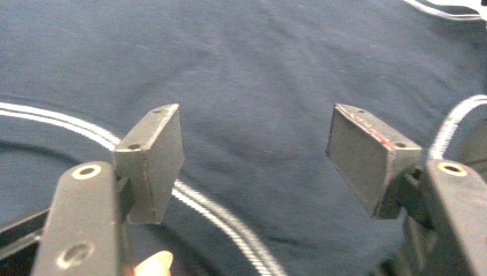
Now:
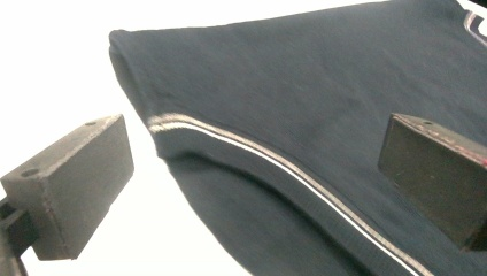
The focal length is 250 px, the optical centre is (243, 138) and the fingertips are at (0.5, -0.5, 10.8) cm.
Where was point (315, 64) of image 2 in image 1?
[169, 20]
